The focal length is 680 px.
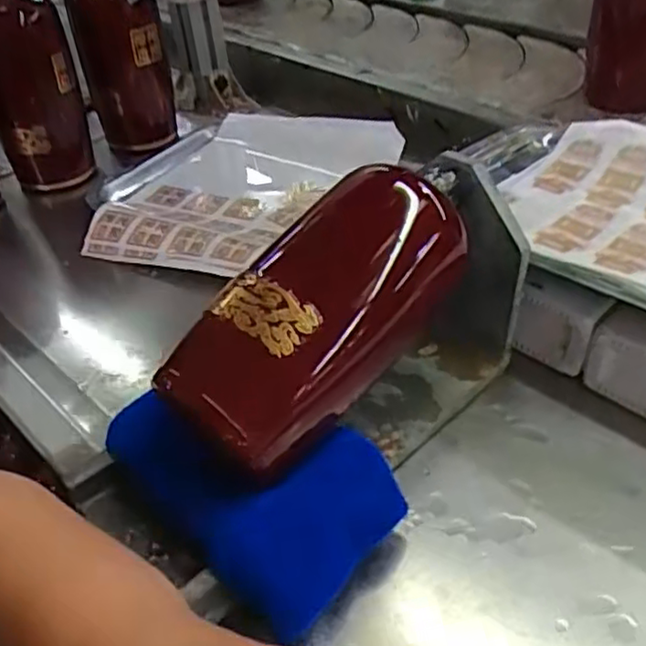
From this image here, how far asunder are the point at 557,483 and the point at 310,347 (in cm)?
15.9

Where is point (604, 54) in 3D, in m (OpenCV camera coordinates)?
(0.252, -0.241, 0.607)

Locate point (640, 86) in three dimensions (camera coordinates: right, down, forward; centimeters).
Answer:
(29.6, -22.0, 63.0)

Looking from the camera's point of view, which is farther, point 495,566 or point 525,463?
point 525,463

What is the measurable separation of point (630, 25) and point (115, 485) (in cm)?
56.2

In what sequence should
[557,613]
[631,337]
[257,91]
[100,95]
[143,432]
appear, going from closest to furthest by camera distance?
[557,613] → [143,432] → [631,337] → [100,95] → [257,91]

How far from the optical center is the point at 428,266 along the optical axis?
0.346 metres

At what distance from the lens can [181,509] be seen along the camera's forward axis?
0.310 m

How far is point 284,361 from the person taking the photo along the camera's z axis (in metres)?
0.294

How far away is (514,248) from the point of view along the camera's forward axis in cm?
37.0

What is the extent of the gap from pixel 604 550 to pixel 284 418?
169mm

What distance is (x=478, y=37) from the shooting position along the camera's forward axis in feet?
2.489

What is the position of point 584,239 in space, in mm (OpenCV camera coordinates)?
(168, -53, 434)

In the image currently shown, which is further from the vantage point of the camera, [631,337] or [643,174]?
[643,174]

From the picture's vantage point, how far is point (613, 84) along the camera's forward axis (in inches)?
24.75

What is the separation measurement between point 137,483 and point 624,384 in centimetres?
27.2

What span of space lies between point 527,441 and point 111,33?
50.5 centimetres

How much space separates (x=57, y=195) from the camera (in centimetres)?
61.4

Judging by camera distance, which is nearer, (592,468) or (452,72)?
(592,468)

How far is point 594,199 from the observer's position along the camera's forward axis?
474 millimetres

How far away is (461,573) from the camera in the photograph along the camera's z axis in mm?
319

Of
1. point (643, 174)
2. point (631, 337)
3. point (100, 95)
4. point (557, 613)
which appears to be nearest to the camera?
point (557, 613)

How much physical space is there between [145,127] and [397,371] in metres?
0.400
